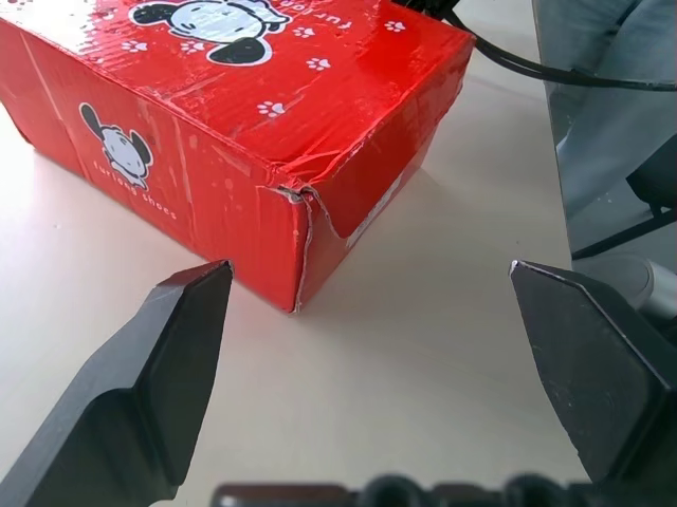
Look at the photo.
Need the closer of point 273,297 and point 316,190 to the camera. point 316,190
What is the distance between the camera and point 156,114, in mm? approximately 145 mm
Taking depth into account, what's the distance between point 273,297 and point 351,104, in mm? approximately 85 mm
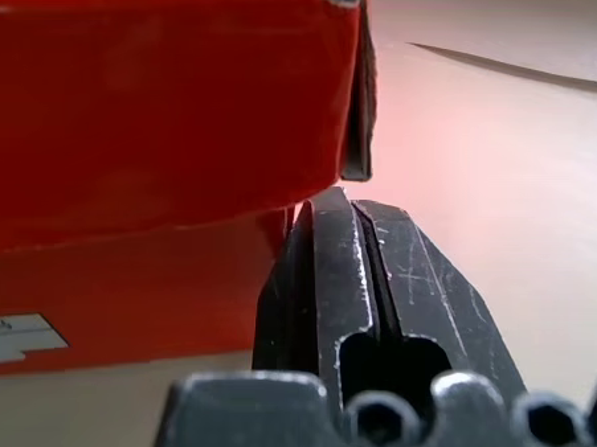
Need the closer of point 45,56 and point 580,181 to the camera. point 45,56
What is the distance between the camera and point 482,307, in mm? approximately 68 mm
Taking depth into account, what's the distance between point 45,56 and point 89,315, in mm? approximately 54 mm
